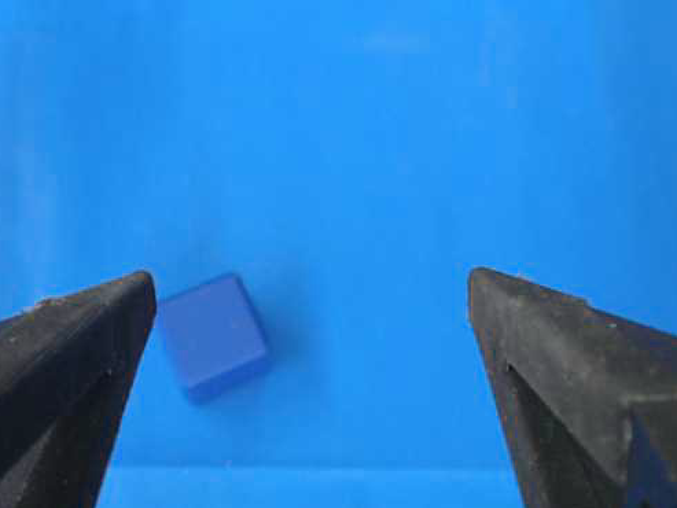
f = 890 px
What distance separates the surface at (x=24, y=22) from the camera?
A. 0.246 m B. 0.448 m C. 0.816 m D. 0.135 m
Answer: B. 0.448 m
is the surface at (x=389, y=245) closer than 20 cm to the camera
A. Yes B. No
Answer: B. No
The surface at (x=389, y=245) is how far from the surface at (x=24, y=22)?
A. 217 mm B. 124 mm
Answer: A. 217 mm
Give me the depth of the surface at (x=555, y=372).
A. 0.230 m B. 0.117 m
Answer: B. 0.117 m
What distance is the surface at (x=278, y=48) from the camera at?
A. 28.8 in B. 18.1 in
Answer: B. 18.1 in
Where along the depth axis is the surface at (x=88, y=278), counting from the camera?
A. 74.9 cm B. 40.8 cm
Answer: B. 40.8 cm
